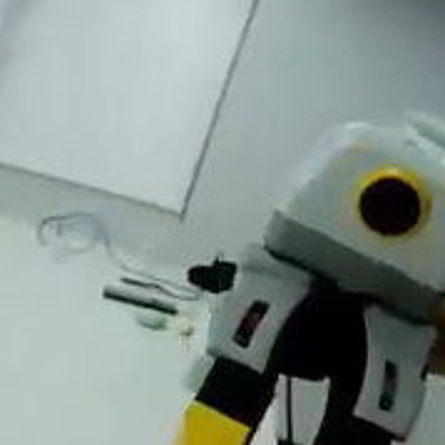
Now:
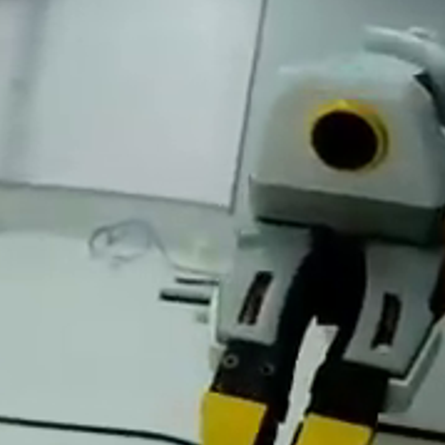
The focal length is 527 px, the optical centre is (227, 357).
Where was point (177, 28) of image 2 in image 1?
[160, 28]
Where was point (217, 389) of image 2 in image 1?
[203, 401]
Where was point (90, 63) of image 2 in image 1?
[68, 49]
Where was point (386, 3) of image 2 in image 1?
[371, 36]
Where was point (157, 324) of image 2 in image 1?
[99, 322]
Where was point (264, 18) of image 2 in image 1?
[248, 32]
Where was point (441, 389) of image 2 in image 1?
hidden
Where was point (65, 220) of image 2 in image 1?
[16, 202]
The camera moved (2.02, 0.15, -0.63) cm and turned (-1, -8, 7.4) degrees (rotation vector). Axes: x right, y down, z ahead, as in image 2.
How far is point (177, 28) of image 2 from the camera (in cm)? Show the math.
Match in image 1: (160, 28)
Lens distortion: too large to triangulate
Depth by eye ≈ 217.4 cm
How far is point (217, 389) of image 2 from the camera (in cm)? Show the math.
Match in image 1: (203, 401)
Lens distortion: small
With the camera's turn undone = (203, 401) rotated by (1, 8, -7.4) degrees = (282, 390)
Shift in x = 282 - 217 = 65 px
Pixels from centre = 282 - 227 = 55 px
Depth = (focal length * move right - pixels from centre * move ahead) / shift = (527 * 2.02 - 55 * (-0.63)) / 65 = (1064.54 - (-34.65)) / 65 = 1099.19 / 65 = 16.9 cm
